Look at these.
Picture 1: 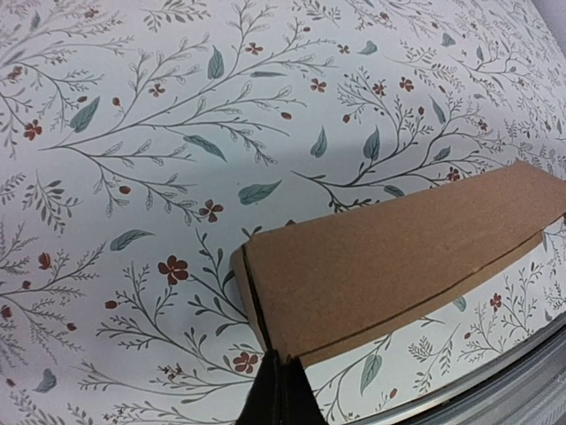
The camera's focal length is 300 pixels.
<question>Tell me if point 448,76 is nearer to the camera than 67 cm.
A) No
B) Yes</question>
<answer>B) Yes</answer>
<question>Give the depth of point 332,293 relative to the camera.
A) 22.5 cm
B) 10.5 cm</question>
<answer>B) 10.5 cm</answer>
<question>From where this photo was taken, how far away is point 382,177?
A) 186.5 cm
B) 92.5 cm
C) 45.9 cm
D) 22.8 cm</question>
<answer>D) 22.8 cm</answer>
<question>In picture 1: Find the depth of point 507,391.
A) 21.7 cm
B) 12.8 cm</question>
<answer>A) 21.7 cm</answer>
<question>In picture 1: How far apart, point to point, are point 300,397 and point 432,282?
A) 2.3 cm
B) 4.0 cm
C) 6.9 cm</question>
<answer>C) 6.9 cm</answer>
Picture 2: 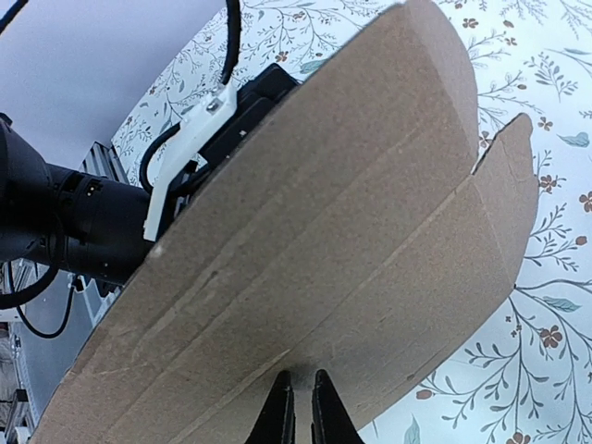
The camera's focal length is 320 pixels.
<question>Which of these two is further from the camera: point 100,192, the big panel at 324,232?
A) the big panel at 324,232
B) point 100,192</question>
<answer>B) point 100,192</answer>
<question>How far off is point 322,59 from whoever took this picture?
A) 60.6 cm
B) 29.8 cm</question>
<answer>B) 29.8 cm</answer>
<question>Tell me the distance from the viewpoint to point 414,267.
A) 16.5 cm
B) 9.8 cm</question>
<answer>B) 9.8 cm</answer>
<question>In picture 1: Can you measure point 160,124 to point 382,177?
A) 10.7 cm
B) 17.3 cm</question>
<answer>B) 17.3 cm</answer>
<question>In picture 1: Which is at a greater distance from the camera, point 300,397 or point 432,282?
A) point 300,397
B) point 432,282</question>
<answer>B) point 432,282</answer>
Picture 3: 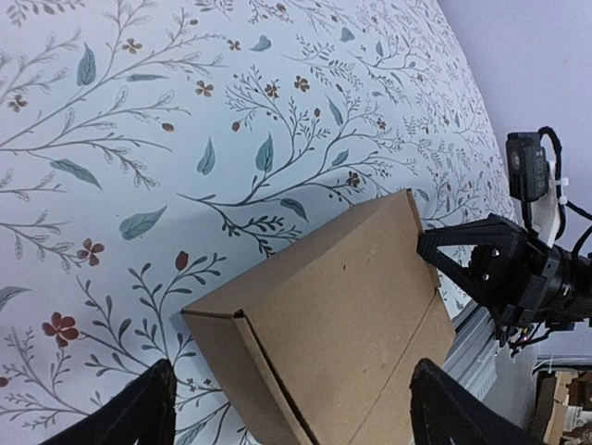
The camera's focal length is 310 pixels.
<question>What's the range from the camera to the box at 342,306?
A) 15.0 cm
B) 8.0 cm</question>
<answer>A) 15.0 cm</answer>
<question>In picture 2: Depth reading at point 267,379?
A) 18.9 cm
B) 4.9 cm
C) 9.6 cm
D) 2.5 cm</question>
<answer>C) 9.6 cm</answer>
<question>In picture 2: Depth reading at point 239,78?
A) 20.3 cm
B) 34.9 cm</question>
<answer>B) 34.9 cm</answer>
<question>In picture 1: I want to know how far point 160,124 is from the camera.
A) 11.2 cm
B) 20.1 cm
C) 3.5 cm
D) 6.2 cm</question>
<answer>B) 20.1 cm</answer>
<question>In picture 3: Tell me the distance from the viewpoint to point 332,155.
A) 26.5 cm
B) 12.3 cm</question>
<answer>A) 26.5 cm</answer>
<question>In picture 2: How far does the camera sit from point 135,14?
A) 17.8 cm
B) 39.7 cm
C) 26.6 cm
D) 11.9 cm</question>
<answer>B) 39.7 cm</answer>
